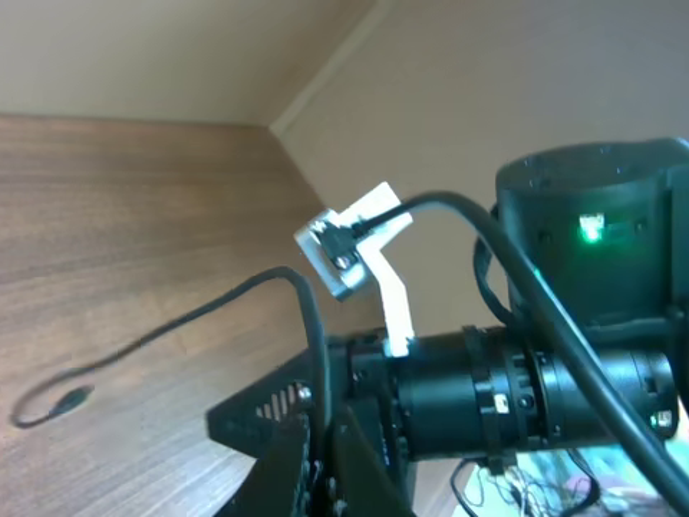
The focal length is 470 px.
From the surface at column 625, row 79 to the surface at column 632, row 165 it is 0.668m.
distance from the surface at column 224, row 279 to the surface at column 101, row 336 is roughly 0.205m
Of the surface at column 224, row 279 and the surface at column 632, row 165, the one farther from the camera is the surface at column 224, row 279.
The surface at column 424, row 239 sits 0.893m from the camera.
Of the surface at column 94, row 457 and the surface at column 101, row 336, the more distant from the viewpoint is the surface at column 101, row 336.
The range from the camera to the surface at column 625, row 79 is 0.700m.
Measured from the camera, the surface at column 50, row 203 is 0.545m away.
